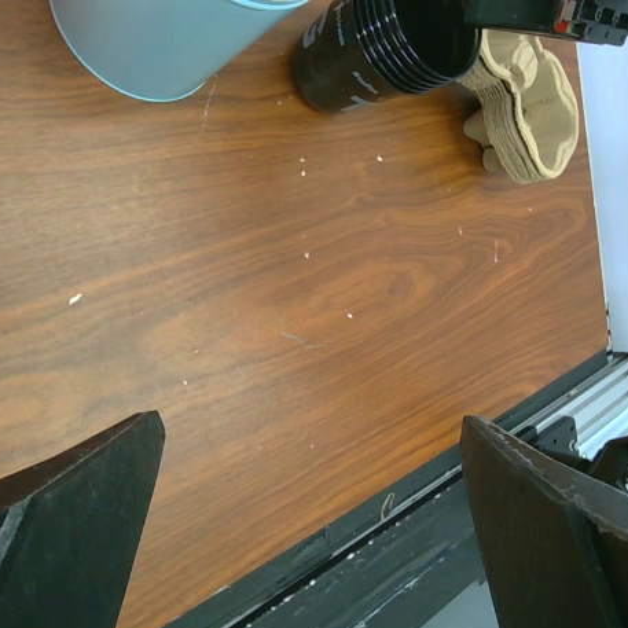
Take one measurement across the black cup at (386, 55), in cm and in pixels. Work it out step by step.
Physical size: about 13.3 cm
Edge pixels: (292, 55), (476, 55)
Size in the image = 476 - 292 = 184 px
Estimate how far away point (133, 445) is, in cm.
12.7
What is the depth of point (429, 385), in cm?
51.8
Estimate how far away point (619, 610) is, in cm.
6.7
